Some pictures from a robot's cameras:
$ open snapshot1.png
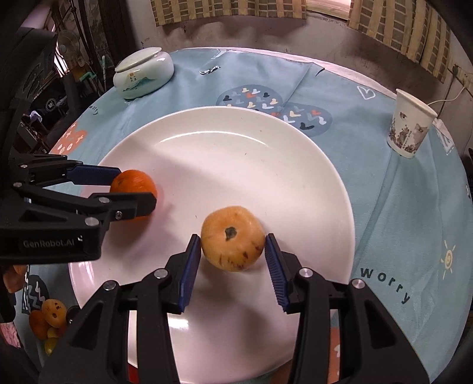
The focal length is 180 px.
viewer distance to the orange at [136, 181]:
13.5 centimeters
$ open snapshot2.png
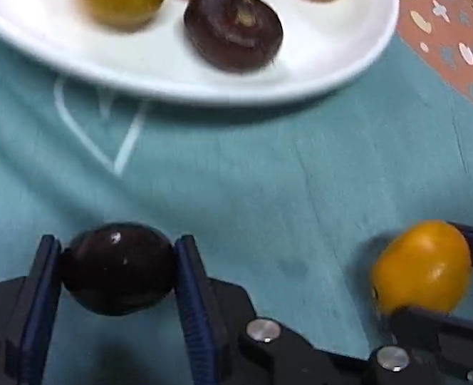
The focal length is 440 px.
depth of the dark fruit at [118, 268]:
10.9 centimeters
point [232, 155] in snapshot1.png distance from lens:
18.0 centimeters
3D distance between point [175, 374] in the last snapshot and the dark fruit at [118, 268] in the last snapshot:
6.0 centimeters
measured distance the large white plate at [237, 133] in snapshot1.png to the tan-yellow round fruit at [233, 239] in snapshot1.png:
11.9 centimeters
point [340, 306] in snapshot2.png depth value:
17.7 centimeters
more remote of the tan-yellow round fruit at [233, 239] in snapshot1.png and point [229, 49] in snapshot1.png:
point [229, 49] in snapshot1.png
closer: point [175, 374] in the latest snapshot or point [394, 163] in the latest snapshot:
point [175, 374] in the latest snapshot
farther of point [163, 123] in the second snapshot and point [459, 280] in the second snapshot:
point [163, 123] in the second snapshot
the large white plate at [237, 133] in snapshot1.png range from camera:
18.6 centimeters
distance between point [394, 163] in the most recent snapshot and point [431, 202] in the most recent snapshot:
3.0 centimeters
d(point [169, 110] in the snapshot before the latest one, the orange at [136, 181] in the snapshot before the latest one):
16.8 centimeters
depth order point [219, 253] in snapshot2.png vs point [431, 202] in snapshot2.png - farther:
point [431, 202] in snapshot2.png
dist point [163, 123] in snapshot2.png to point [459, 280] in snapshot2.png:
13.5 centimeters
